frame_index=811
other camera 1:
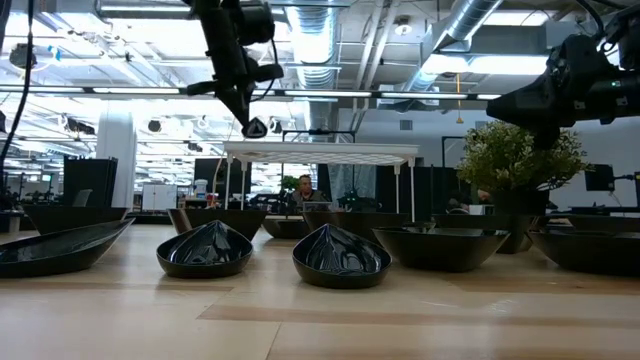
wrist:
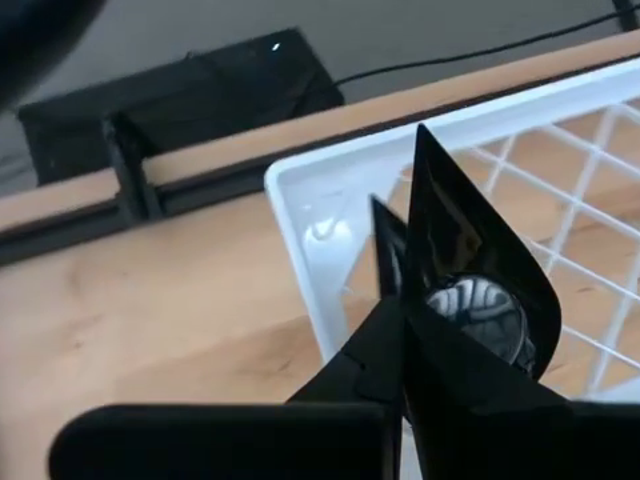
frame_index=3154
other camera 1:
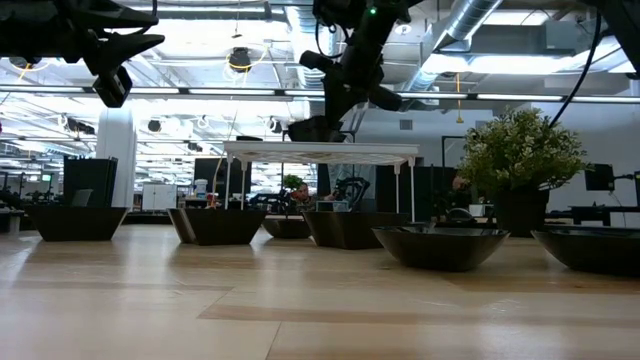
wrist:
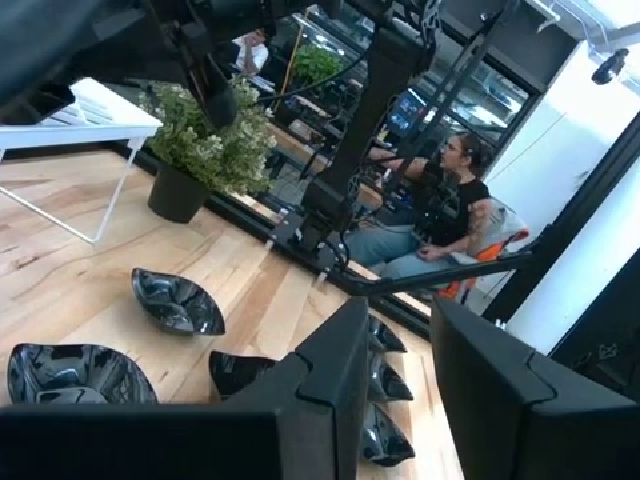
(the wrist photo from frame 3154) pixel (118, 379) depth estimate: 0.323 meters.
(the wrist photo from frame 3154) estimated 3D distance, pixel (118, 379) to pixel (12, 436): 0.320 meters.
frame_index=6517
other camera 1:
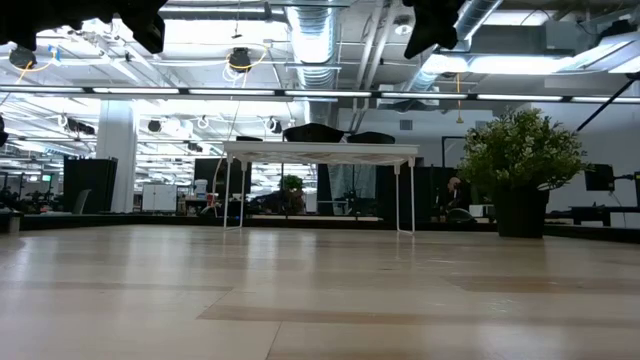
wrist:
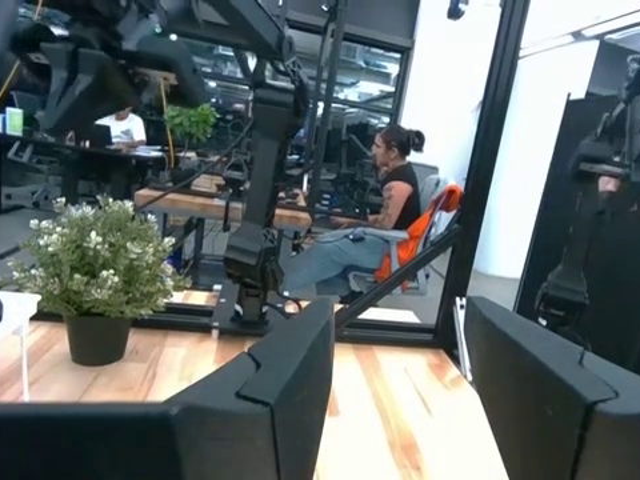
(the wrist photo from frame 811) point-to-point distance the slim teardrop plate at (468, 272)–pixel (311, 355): 0.203 meters.
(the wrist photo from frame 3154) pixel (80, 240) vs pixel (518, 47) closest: Pixel (80, 240).
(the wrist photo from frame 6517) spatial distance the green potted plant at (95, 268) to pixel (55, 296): 0.053 meters.
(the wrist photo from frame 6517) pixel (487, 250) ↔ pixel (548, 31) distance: 1.794 meters.
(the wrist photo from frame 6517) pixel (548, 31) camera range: 3.185 meters.
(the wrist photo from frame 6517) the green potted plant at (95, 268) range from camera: 0.561 meters.
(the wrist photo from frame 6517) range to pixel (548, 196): 2.609 meters.
